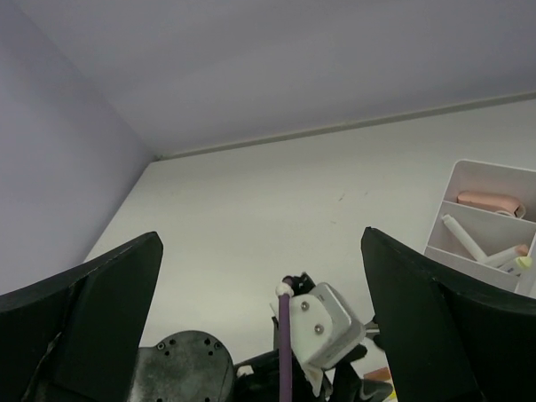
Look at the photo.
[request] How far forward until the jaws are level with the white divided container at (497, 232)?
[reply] 4.8 inches.
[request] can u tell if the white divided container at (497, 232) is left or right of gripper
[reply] Right.
